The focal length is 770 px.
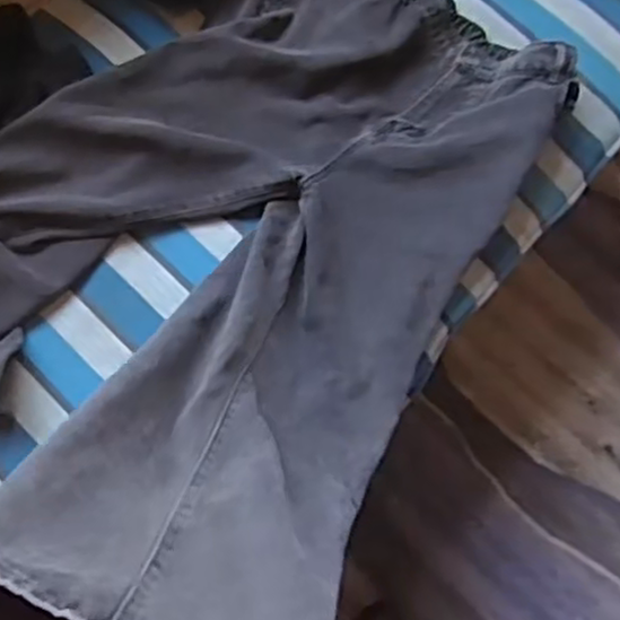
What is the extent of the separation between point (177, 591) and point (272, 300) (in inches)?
14.96

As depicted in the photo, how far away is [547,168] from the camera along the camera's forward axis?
1.009 meters

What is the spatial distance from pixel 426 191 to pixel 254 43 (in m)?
0.266

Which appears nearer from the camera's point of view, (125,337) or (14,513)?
(14,513)

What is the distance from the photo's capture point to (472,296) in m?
0.970

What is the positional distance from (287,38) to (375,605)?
794 millimetres

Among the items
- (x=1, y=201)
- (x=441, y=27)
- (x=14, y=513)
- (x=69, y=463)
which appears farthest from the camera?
(x=441, y=27)

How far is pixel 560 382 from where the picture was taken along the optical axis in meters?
1.404

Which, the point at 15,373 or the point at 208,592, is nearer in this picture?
the point at 208,592

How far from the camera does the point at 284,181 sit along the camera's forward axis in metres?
0.876

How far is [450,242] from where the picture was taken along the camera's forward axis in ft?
3.088

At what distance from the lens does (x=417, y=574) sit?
49.18 inches

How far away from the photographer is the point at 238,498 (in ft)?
1.961

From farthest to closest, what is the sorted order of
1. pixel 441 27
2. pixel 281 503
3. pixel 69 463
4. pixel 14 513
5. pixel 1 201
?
pixel 441 27, pixel 1 201, pixel 281 503, pixel 69 463, pixel 14 513

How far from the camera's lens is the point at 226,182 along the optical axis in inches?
34.88

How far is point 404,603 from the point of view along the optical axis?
1219mm

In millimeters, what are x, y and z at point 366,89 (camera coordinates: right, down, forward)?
(65, -272, 960)

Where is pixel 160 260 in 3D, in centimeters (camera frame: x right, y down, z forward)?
(-17.2, -5.7, 86.9)

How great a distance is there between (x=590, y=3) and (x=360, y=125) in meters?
0.361

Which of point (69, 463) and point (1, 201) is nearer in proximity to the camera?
point (69, 463)

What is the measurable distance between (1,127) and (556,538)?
103.5 centimetres

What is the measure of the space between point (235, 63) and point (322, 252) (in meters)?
0.237

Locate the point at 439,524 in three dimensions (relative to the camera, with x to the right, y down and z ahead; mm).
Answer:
(182, 317, 1280)
